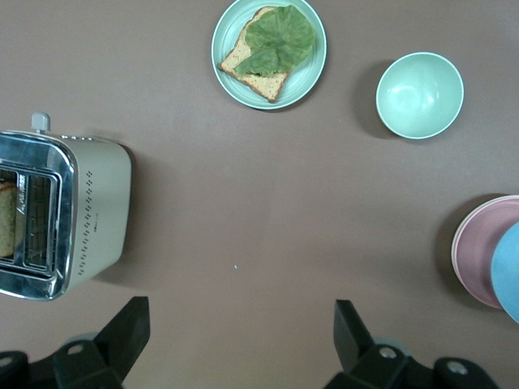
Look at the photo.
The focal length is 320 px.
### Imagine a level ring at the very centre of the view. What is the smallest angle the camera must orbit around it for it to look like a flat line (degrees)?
81°.

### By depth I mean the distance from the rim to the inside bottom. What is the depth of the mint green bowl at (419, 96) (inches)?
1.3 inches.

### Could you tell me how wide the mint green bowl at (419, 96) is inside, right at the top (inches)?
4.9 inches.

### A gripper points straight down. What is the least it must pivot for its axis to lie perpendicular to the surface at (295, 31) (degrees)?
1°.

